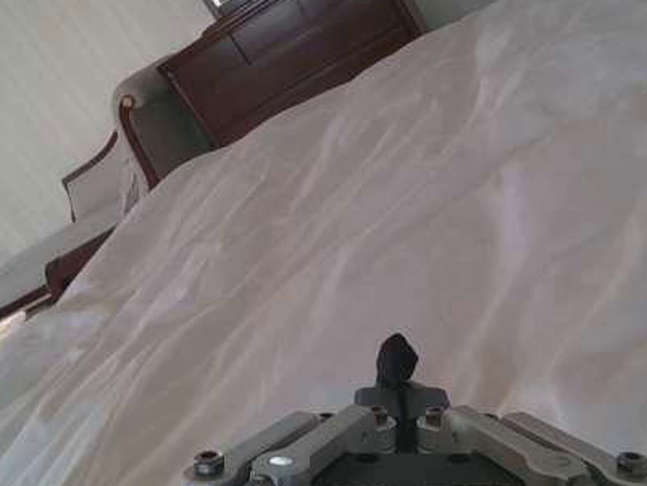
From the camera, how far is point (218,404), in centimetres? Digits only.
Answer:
51.8
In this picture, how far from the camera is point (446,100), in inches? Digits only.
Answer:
34.0
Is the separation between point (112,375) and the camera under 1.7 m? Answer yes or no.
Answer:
yes
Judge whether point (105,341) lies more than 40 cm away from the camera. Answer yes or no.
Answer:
yes
